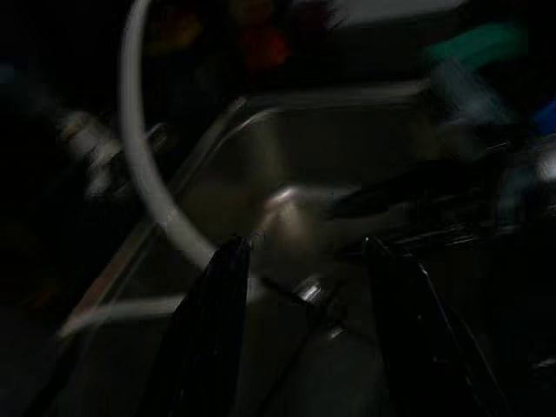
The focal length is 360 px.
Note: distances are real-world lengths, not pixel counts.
The distance of point 291,267 from point 319,184 is about 5.7 inches.
From the viewpoint of this photo, point 81,303 is 13.6 inches away.
Looking through the camera, point 305,117 is about 20.8 inches away.
The camera is separated from point 291,267 by 21.6 inches.
The distance of point 292,259 from point 81,303 is about 11.9 inches.
From the lens, point 319,184 is about 23.2 inches away.
